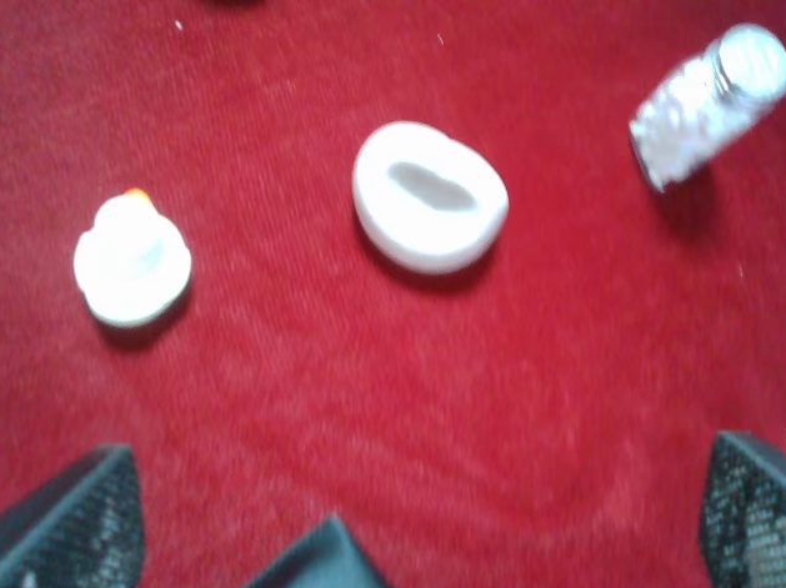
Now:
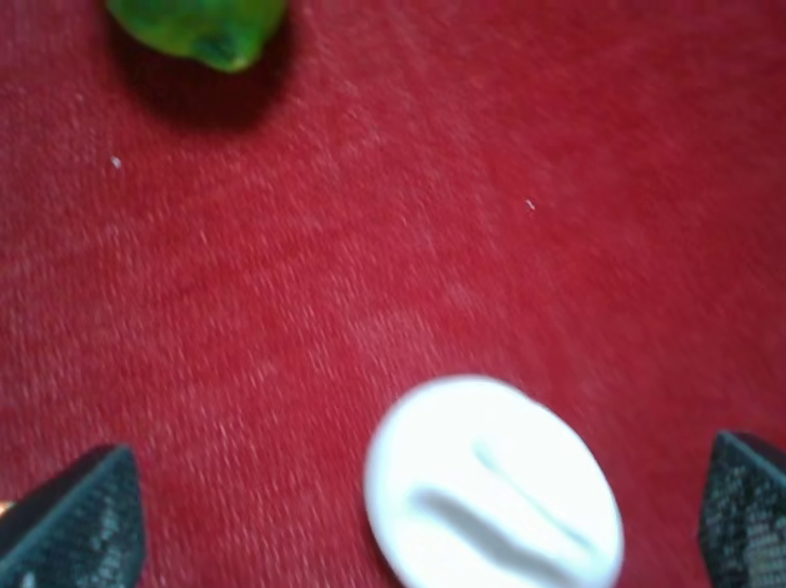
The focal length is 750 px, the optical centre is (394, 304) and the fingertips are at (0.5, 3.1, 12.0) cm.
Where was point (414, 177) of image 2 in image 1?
[366, 27]
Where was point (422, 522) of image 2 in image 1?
[389, 188]
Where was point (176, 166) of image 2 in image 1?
[216, 26]
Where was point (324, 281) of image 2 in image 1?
[315, 90]
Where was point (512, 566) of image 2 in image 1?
[444, 207]
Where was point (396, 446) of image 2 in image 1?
[369, 153]
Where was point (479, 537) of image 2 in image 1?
[423, 193]
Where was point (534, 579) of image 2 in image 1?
[457, 211]
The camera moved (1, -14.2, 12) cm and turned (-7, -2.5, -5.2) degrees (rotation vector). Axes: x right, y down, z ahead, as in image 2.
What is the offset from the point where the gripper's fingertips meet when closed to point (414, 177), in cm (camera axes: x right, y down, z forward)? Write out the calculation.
Match in image 1: (366, 27)
Lens distortion: small
With the camera's turn undone = (366, 27) rotated by (7, 2.5, 5.2) degrees = (429, -83)
Shift in y = -83 - 177 = -260 px
Pixels from centre = -83 - 304 = -387 px
Depth = (focal length * move down - pixels from centre * move ahead) / shift = (750 * (-14.2) - (-387) * 12) / (-260) = (-10650 - (-4644)) / (-260) = -6006 / (-260) = 23.1 cm
Right of the camera = (x - centre x) * depth / focal length = (414 - 394) * 23.1 / 750 = 0.6 cm
Down from the camera = (y - centre y) * depth / focal length = (177 - 304) * 23.1 / 750 = -3.9 cm
Offset = (right, down, depth) - fingertips = (0.6, -3.9, 23.1) - (0.5, 3.1, 12.0) = (0.1, -7.0, 11.1) cm
Between the fingers? no
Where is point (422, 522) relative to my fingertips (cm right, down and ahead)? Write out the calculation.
Match in image 1: (389, 188)
Lens distortion: small
With the camera's turn undone = (389, 188) rotated by (7, 2.5, 5.2) degrees = (437, 93)
Shift in y = 93 - 522 = -429 px
Pixels from centre = 93 - 304 = -211 px
Depth = (focal length * move down - pixels from centre * move ahead) / shift = (750 * (-14.2) - (-211) * 12) / (-429) = (-10650 - (-2532)) / (-429) = -8118 / (-429) = 18.9 cm
Right of the camera = (x - centre x) * depth / focal length = (422 - 394) * 18.9 / 750 = 0.7 cm
Down from the camera = (y - centre y) * depth / focal length = (522 - 304) * 18.9 / 750 = 5.5 cm
Offset = (right, down, depth) - fingertips = (0.7, 5.5, 18.9) - (0.5, 3.1, 12.0) = (0.2, 2.4, 6.9) cm
Between the fingers? no
